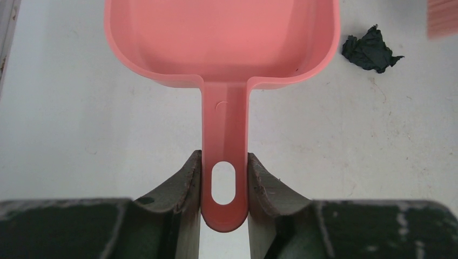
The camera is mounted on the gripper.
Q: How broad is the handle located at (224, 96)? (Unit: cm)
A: 2.4 centimetres.
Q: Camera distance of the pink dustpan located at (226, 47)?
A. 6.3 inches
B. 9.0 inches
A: A. 6.3 inches
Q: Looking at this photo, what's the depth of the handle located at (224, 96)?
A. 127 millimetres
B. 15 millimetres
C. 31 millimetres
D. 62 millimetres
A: A. 127 millimetres
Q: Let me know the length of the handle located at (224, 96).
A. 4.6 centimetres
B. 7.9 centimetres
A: B. 7.9 centimetres
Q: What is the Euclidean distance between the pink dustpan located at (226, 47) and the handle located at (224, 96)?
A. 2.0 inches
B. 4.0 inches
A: A. 2.0 inches
